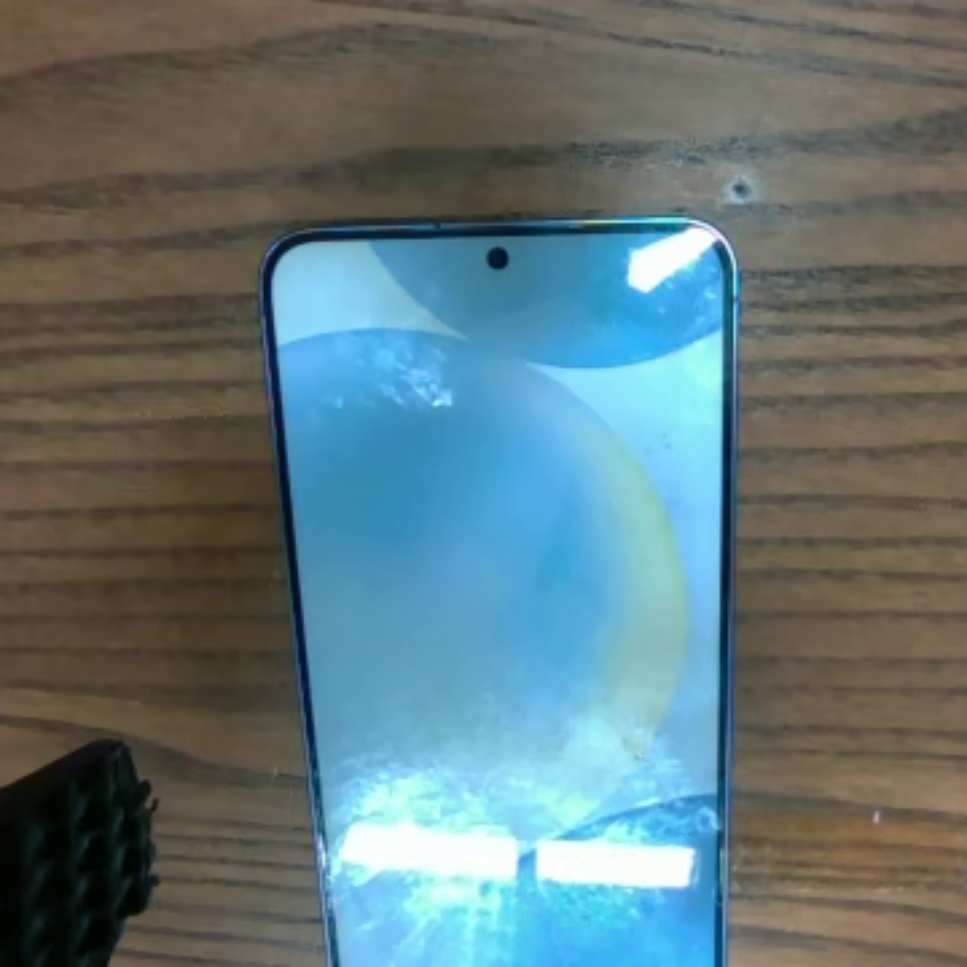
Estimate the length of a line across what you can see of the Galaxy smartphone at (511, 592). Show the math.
True size ≈ 7.4 cm
Opposite edges: (291, 592), (731, 592)
Apparent size = 731 − 291 = 440 px
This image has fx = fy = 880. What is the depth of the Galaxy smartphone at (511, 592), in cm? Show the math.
Depth = focal length × true size / apparent size = 880 × 7.4 / 440 = 14.8 cm
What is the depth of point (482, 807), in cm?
15.6
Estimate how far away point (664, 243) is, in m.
0.14
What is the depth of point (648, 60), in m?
0.14
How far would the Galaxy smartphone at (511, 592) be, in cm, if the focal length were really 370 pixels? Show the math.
Depth = focal length × true size / apparent size = 370 × 7.4 / 440 = 6.2 cm
